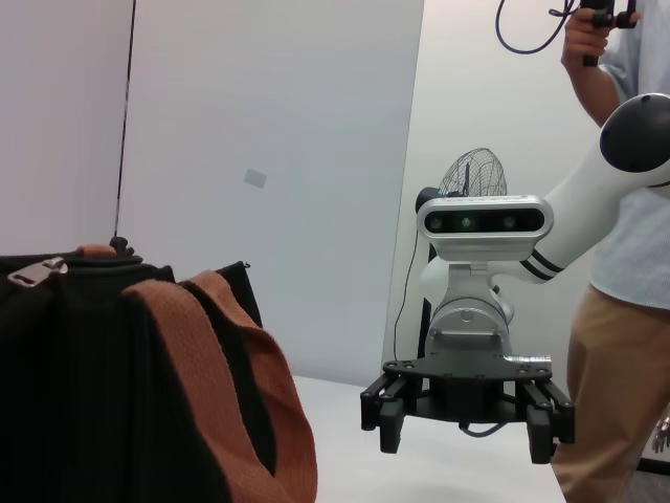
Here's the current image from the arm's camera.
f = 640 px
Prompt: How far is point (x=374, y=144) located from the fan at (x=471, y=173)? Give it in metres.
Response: About 1.958 metres

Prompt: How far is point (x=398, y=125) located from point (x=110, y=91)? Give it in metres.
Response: About 0.405 metres

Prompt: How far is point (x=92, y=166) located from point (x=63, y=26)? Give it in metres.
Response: About 0.183 metres

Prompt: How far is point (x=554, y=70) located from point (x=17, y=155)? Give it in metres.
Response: About 2.347 metres

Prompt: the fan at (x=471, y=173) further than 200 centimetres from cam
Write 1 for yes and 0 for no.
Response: 1

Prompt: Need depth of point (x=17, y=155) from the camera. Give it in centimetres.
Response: About 73.0 centimetres

